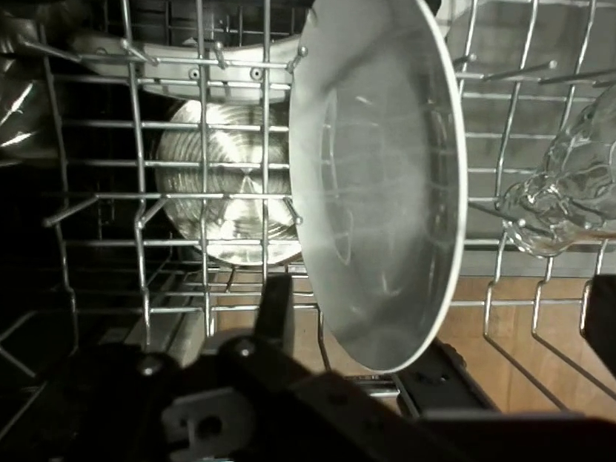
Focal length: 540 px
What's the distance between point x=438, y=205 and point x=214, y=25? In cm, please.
approx. 22.6 cm
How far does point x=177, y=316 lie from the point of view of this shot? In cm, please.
approx. 41.2 cm
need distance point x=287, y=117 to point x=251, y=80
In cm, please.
approx. 3.5 cm
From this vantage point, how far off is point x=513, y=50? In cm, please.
approx. 39.1 cm
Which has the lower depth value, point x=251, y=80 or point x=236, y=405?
point x=236, y=405
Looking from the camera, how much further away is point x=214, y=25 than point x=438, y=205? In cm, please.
approx. 15.3 cm
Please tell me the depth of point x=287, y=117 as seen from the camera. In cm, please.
approx. 38.6 cm
